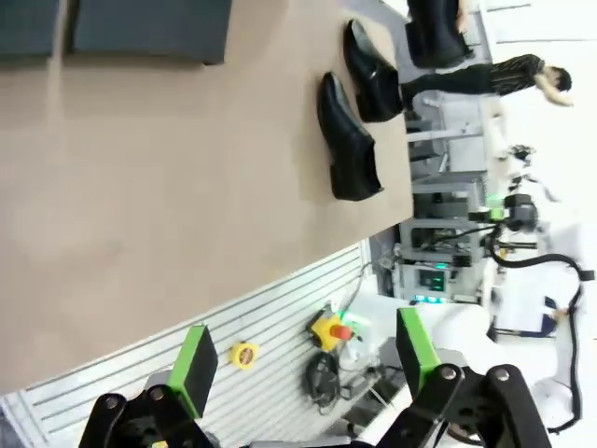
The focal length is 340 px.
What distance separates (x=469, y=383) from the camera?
3.88 inches

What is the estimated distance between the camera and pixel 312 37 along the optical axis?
2.134ft

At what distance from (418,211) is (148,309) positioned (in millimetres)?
2804

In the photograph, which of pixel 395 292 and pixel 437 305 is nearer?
pixel 437 305

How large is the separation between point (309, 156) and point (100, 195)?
0.402 m

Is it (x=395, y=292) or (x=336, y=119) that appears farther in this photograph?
(x=395, y=292)

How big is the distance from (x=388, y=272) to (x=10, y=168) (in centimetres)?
283.5

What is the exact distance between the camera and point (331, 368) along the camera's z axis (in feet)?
2.980

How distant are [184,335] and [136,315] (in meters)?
0.222

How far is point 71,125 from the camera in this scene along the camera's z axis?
334mm

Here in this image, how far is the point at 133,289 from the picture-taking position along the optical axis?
0.409 metres

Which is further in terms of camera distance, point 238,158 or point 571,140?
point 571,140

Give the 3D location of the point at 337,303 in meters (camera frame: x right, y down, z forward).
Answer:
(0.107, 0.213, 0.955)

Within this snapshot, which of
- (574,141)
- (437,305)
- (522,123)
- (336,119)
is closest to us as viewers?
(336,119)

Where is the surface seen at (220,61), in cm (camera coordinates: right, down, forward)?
(-10.9, -23.2, 42.1)

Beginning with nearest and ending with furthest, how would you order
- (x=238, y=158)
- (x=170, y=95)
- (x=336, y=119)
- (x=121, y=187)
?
(x=121, y=187) → (x=170, y=95) → (x=238, y=158) → (x=336, y=119)

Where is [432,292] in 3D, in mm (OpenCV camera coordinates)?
(1157, 551, 2778)

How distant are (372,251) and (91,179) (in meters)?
2.472

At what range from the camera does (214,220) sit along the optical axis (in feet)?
1.648

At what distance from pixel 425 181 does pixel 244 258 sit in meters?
2.541

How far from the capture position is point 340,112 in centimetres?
64.9

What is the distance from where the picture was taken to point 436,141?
2.715 m

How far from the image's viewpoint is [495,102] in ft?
6.771
